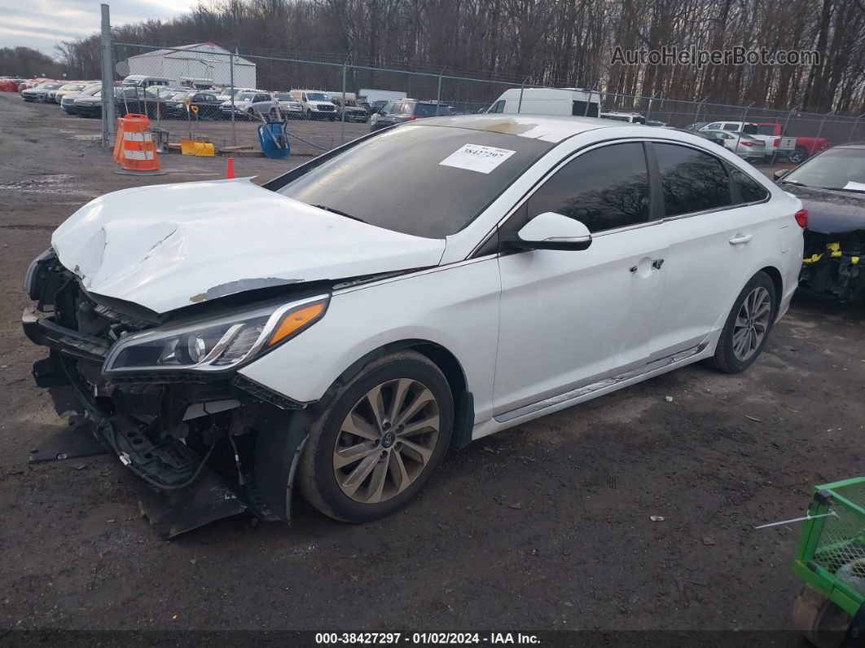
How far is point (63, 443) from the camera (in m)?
3.16
